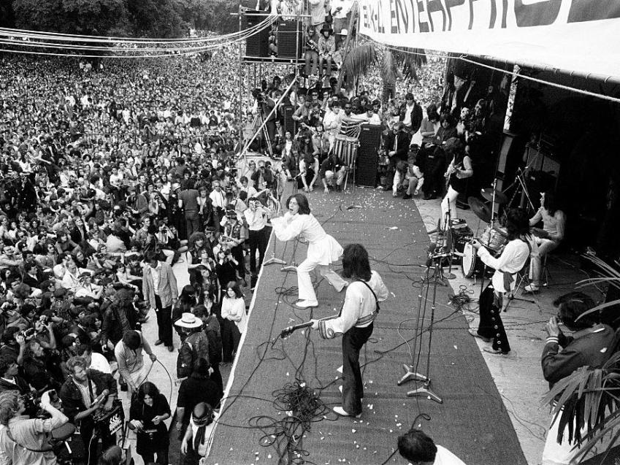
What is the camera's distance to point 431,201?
11181 millimetres

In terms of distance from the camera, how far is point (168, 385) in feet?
23.3

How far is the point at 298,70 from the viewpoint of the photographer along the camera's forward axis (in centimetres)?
1981

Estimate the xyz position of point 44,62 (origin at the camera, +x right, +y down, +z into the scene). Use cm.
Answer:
(-1813, -1164, 3641)

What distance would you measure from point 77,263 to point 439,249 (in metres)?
5.65

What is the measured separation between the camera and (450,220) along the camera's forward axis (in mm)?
8085

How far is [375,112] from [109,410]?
32.9 ft

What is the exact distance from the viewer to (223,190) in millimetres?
11128

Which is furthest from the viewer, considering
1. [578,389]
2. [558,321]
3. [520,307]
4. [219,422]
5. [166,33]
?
[166,33]

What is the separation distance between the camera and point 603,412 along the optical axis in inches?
107

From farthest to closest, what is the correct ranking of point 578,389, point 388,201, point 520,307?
1. point 388,201
2. point 520,307
3. point 578,389

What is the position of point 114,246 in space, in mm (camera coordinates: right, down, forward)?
(-3264, 231, 8902)

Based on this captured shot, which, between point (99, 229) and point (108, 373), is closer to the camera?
point (108, 373)

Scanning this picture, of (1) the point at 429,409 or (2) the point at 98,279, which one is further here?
(2) the point at 98,279

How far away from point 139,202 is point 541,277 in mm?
7531

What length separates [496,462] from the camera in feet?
14.6

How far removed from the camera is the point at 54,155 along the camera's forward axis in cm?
1525

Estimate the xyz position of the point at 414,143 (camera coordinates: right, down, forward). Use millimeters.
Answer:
(2515, -2148, 13025)

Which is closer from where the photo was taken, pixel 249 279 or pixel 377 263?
pixel 377 263

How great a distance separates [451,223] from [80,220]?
637 cm

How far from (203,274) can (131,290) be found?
95 cm

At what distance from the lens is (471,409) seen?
5.03 meters

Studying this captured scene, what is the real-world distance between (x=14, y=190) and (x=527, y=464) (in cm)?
1141
